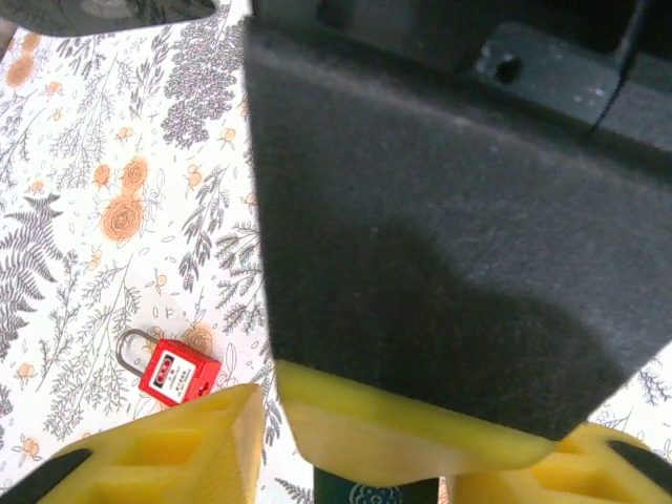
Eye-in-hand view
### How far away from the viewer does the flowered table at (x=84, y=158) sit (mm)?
395

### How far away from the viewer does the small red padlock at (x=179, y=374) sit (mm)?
281

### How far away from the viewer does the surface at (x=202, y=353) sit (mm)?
300

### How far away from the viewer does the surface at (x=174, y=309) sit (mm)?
320

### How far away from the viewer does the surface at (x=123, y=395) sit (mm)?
313

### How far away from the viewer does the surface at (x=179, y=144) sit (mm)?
364

